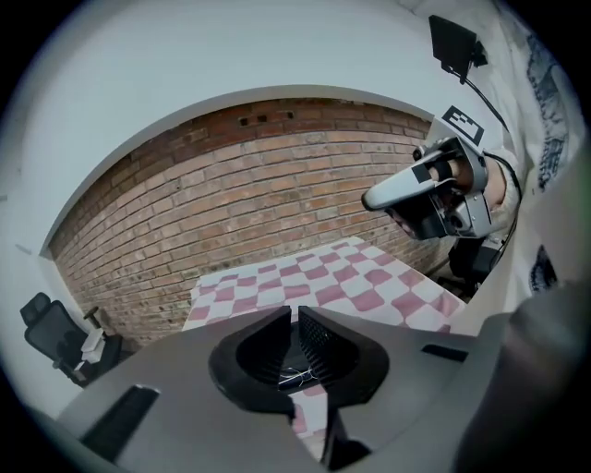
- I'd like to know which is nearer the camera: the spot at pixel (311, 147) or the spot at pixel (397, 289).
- The spot at pixel (397, 289) is nearer the lens.
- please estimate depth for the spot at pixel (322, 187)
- About 24 in from the camera.
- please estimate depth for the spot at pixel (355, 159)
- 24 in from the camera.
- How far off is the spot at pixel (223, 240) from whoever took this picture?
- The depth is 23 in.
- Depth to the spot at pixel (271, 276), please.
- Estimated at 21 in.
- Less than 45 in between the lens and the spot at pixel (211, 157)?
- Yep
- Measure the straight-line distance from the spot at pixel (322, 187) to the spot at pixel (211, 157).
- Estimated: 19 in.
